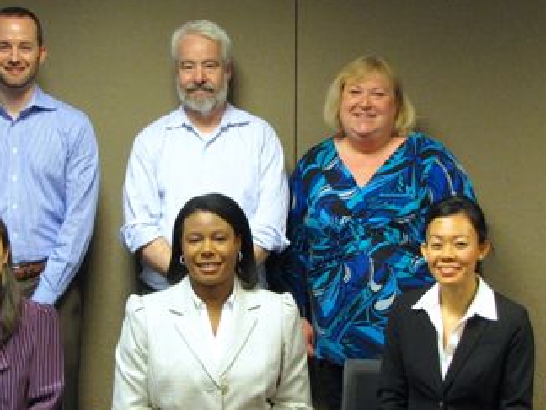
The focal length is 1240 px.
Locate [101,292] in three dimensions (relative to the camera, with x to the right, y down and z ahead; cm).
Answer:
(-69, 35, 496)

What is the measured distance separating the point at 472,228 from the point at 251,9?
5.50 feet

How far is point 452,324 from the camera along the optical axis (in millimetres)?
3668

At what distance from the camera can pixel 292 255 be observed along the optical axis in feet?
14.9

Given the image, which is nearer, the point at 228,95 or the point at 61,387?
the point at 61,387

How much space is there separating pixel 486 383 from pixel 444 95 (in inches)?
65.3

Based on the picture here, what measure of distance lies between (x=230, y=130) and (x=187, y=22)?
1.77 feet

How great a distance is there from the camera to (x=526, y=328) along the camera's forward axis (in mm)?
3625

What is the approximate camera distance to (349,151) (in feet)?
14.6

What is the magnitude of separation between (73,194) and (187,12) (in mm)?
918

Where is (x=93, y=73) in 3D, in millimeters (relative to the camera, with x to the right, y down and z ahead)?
(-715, -524, 4916)

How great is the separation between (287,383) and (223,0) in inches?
71.2

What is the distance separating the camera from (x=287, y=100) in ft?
16.2

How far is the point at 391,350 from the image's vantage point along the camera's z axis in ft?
12.2

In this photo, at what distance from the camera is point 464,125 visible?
4.94 metres

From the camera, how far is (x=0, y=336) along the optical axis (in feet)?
12.4

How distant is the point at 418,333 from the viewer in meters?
3.66

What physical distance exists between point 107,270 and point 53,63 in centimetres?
86

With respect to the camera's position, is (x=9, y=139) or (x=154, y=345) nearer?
(x=154, y=345)

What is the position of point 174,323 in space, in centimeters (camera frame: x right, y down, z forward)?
(-29, 35, 367)

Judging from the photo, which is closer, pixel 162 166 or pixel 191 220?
pixel 191 220
